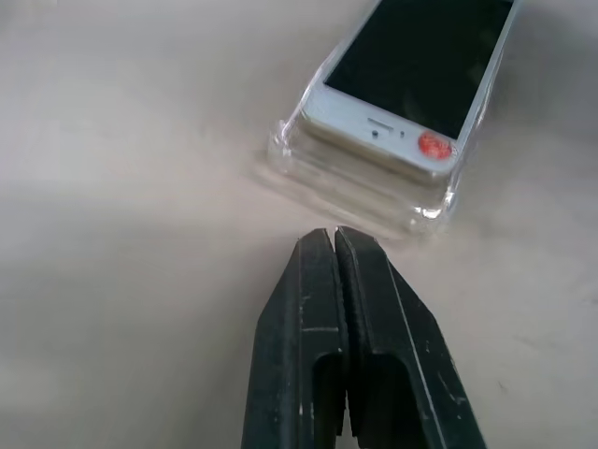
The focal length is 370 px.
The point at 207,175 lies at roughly 11.2cm from the camera.
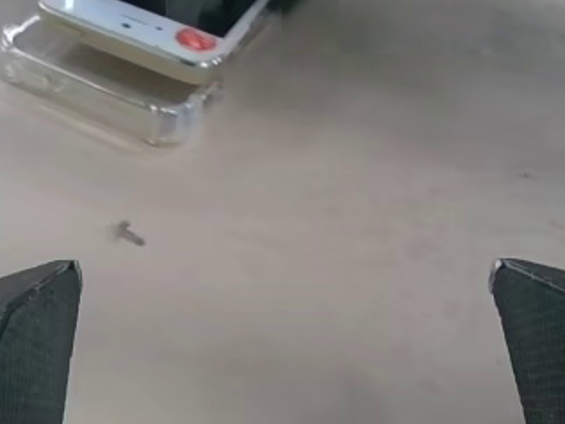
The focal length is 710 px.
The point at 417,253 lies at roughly 16.4cm from the camera.
